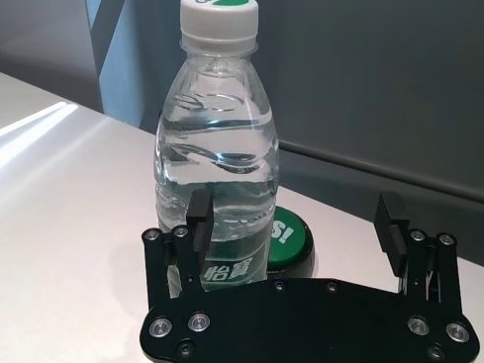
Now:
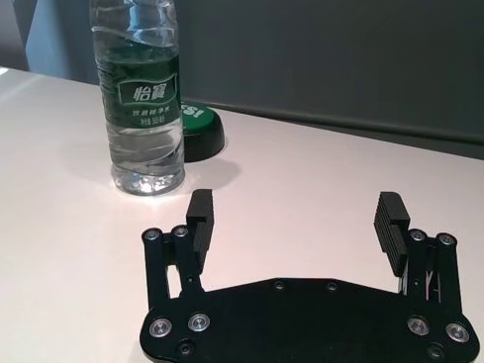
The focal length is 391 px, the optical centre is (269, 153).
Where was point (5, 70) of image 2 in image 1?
[74, 108]
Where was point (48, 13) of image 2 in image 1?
[126, 36]
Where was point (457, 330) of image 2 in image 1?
on the gripper
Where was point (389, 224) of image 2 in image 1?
on the gripper
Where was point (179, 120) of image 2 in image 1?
hidden
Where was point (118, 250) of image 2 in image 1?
out of view
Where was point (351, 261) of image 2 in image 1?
out of view
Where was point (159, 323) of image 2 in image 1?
on the gripper
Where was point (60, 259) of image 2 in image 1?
out of view
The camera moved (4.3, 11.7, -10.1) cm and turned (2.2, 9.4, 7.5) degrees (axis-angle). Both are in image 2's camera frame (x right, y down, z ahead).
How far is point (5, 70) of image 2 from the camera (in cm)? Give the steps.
Same point in image 1: (74, 108)
Lens distortion: small
With the camera's turn undone = (74, 108) rotated by (-2.2, -9.4, -7.5) degrees = (-17, 152)
Parallax in y = 152 - 70 = 82 px
Pixels from centre = 152 - 153 = -1 px
Depth = (focal length · move down - pixels from centre · move ahead) / parallax = (391 · 11.7 - (-1) · (-10.1)) / 82 = (4574.7 - 10.1) / 82 = 4564.6 / 82 = 55.7 cm
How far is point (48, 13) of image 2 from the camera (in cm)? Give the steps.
Same point in image 1: (126, 36)
Lens distortion: small
With the camera's turn undone = (126, 36) rotated by (-2.2, -9.4, -7.5) degrees = (35, 69)
Parallax in y = 69 - 13 = 56 px
Pixels from centre = 69 - 153 = -84 px
Depth = (focal length · move down - pixels from centre · move ahead) / parallax = (391 · 11.7 - (-84) · (-10.1)) / 56 = (4574.7 - 848.4) / 56 = 3726.3 / 56 = 66.5 cm
